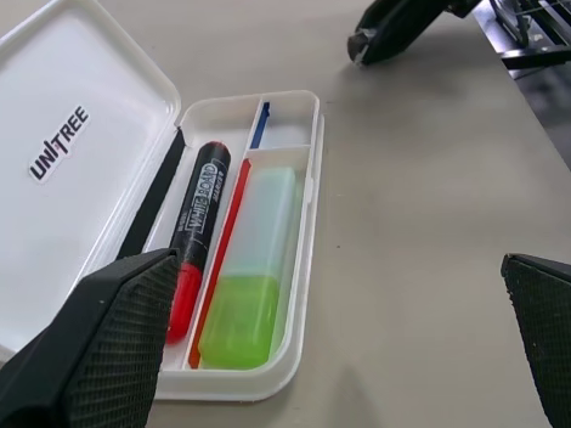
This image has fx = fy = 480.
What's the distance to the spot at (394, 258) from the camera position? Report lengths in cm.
21.2 centimeters

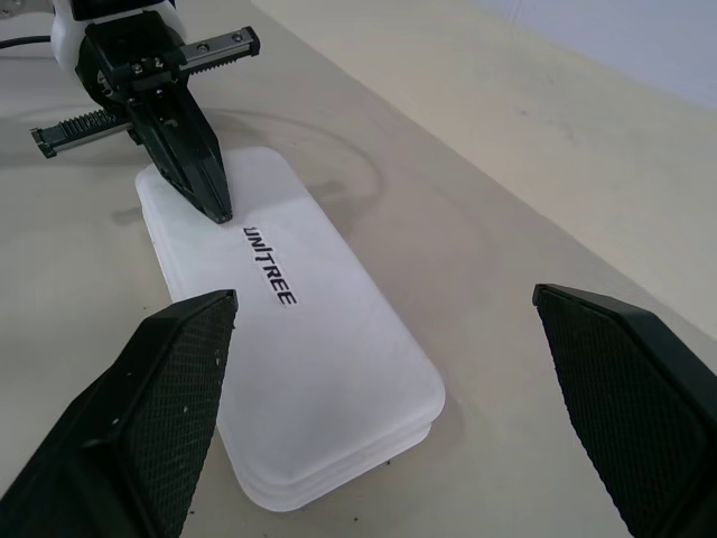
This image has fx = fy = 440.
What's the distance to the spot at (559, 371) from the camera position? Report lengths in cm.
9.2 centimeters

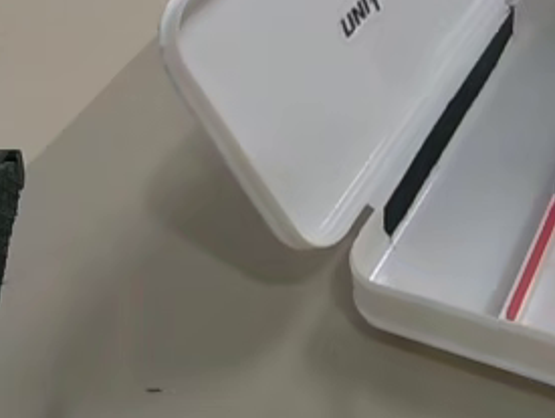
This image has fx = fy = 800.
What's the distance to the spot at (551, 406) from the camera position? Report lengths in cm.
20.8 centimeters

